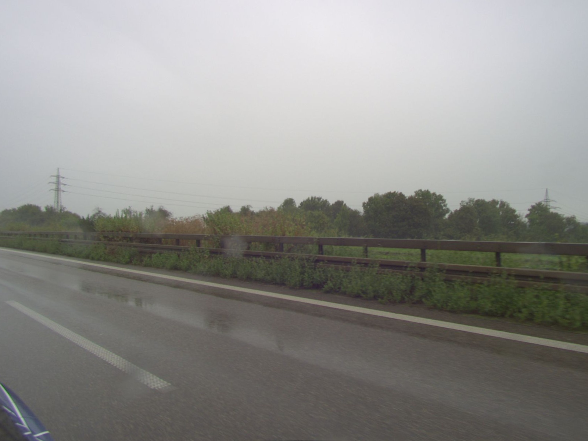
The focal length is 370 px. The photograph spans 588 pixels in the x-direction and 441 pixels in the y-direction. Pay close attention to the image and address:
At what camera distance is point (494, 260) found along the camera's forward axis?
696cm

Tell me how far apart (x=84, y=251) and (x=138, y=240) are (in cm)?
334

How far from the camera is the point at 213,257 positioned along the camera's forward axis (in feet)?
36.8

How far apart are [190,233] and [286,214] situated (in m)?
5.07

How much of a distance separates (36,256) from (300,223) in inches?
633

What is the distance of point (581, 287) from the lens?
5.25 metres

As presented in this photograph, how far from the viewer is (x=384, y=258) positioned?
25.3ft

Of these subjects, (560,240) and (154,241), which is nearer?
(560,240)

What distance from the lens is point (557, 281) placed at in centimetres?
546

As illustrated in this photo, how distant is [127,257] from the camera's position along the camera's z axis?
570 inches

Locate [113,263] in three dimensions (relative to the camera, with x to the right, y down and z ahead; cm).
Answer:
(-722, 167, 1480)

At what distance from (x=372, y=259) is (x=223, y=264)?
4709mm

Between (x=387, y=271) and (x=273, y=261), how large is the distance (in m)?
3.39

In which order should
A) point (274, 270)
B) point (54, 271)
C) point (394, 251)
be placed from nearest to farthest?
point (394, 251)
point (274, 270)
point (54, 271)

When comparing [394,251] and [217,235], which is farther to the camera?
[217,235]

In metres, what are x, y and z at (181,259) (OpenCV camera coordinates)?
(-3.69, 1.25, 12.13)

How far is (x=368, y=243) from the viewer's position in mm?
7872

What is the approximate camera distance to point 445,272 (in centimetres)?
645

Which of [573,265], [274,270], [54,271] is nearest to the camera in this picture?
[573,265]

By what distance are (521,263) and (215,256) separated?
784 cm

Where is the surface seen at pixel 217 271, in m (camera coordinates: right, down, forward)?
(-2.17, 1.42, 10.48)

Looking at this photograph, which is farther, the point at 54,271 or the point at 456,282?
the point at 54,271

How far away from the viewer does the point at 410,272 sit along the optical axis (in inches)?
276
